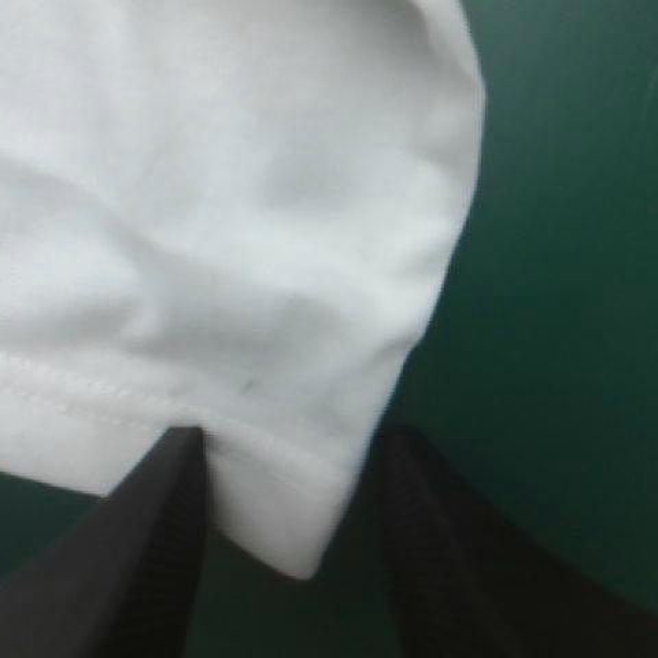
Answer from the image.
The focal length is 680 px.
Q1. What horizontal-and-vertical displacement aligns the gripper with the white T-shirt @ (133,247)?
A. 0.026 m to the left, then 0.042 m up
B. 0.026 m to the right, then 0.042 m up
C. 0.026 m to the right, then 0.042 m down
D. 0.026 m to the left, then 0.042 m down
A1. A. 0.026 m to the left, then 0.042 m up

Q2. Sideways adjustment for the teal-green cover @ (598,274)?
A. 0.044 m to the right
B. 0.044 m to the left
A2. A. 0.044 m to the right

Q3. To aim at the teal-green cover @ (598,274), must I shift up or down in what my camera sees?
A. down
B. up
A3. B. up

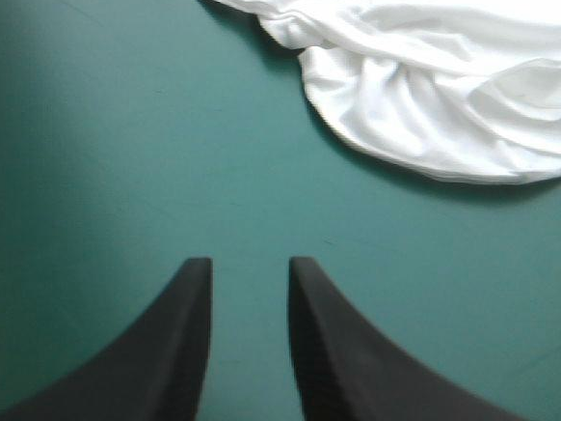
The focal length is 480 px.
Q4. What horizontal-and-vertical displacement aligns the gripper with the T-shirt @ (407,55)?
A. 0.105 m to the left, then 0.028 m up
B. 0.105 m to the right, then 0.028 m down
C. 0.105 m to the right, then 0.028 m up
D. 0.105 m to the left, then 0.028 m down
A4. C. 0.105 m to the right, then 0.028 m up

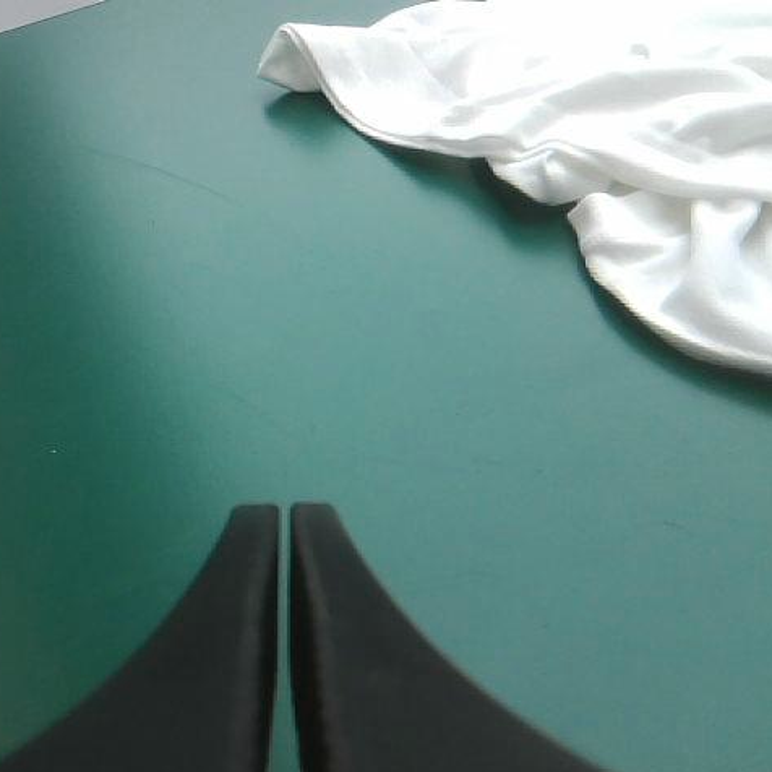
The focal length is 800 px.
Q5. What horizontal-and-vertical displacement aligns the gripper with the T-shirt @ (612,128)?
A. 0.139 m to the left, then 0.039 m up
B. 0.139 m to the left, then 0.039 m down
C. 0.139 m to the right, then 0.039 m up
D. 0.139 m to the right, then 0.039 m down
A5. C. 0.139 m to the right, then 0.039 m up

